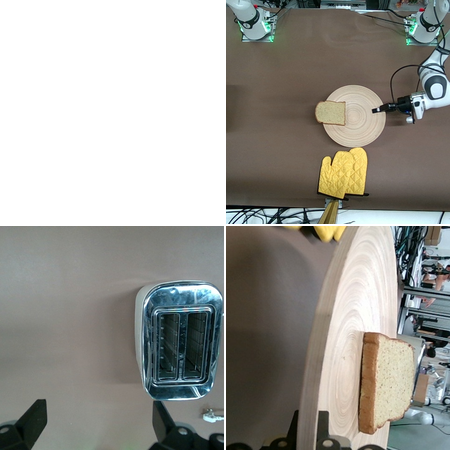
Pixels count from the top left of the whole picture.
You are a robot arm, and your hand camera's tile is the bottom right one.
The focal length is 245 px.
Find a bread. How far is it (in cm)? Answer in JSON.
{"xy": [387, 381], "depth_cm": 29.0}
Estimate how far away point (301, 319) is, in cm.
36.1
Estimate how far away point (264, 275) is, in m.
0.265
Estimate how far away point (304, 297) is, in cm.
35.8
